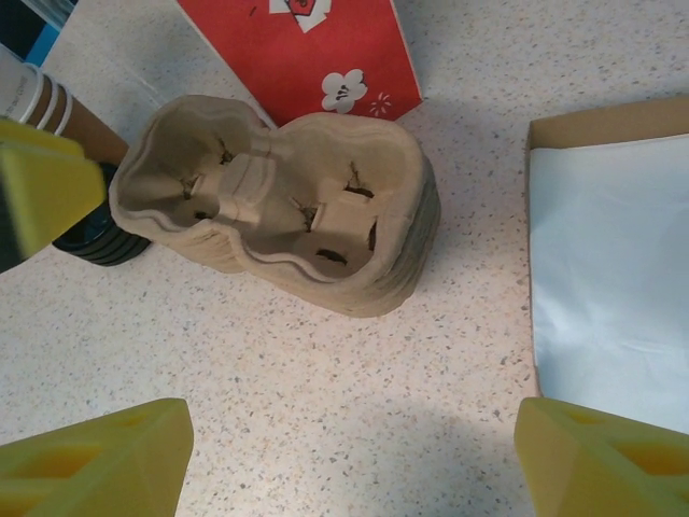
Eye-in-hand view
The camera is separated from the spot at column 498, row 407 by 254 mm.
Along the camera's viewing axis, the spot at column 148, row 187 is 298 mm out.
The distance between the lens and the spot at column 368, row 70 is 302 mm.
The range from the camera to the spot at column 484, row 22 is 357 mm.
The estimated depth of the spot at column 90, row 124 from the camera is 402 mm.
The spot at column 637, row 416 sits 205 mm from the camera.
